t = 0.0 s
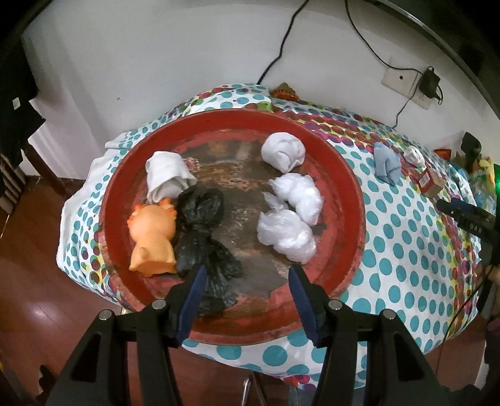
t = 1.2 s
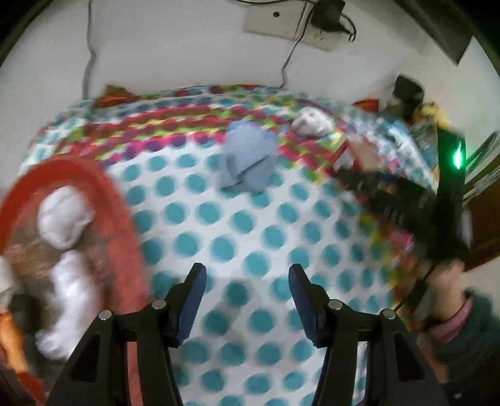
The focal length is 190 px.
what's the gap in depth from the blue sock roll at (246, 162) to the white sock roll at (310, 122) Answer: 5.9 centimeters
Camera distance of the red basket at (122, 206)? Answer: 13.4 centimeters
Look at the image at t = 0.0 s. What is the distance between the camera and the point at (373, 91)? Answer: 31.4 centimeters
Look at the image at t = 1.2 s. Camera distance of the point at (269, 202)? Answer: 20.5 centimeters
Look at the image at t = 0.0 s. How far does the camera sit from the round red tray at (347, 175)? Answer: 22.6 centimeters
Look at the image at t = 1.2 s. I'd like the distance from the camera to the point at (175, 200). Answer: 18.5 centimeters
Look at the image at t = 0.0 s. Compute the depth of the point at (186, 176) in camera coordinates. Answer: 20.6 centimeters
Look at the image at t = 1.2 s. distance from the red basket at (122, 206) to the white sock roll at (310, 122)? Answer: 25.1 centimeters
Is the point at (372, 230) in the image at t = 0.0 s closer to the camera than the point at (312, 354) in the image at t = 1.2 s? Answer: no
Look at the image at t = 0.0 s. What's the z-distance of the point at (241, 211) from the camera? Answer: 23.1 centimeters
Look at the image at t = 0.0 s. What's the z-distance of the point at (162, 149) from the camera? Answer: 27.3 centimeters
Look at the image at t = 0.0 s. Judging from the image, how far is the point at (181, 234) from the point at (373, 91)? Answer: 51.2 centimeters
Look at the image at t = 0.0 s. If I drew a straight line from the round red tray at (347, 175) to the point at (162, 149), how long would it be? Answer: 27.6 centimeters
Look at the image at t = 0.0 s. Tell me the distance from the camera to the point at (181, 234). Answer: 20.4 centimeters
